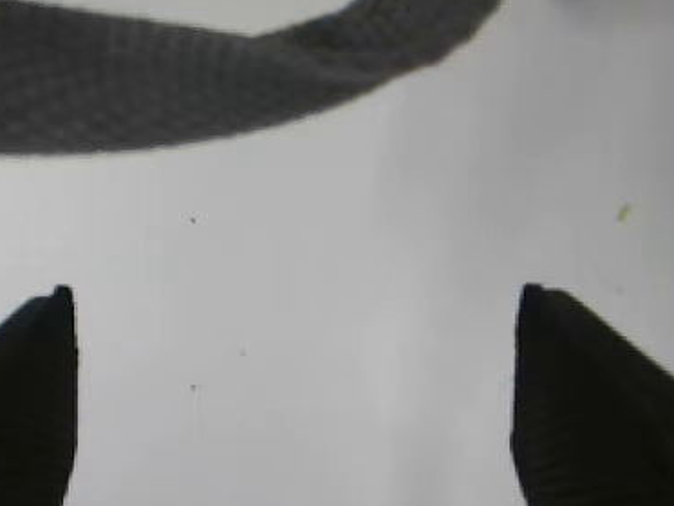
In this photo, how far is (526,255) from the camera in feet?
0.64

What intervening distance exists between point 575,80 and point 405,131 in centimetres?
3.6

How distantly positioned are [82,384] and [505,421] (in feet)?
0.35

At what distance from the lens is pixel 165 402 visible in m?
0.23

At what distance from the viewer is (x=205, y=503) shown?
0.784ft

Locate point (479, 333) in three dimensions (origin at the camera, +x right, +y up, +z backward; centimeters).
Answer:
(3.2, -1.8, -20.3)

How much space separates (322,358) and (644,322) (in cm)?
7.2

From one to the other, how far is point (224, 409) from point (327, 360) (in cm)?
3.1

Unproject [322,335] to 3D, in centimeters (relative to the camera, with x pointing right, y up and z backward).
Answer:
(-0.3, -1.9, -21.1)

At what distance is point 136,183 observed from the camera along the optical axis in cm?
20.4

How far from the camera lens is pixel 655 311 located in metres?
0.19

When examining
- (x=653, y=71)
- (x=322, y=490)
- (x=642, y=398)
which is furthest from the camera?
(x=322, y=490)

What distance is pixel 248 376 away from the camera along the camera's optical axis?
8.66 inches

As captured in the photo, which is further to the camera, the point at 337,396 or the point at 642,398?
the point at 337,396

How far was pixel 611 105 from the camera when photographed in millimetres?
177

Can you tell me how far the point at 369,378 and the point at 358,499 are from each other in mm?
35

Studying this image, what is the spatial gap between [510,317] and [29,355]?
124 mm

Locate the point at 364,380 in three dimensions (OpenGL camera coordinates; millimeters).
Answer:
(6, -30, -214)

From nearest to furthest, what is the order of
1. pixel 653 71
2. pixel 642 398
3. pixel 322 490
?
pixel 642 398 → pixel 653 71 → pixel 322 490

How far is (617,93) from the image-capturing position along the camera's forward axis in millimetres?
176

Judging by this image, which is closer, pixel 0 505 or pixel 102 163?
pixel 0 505

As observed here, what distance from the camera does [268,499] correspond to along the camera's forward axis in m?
0.23
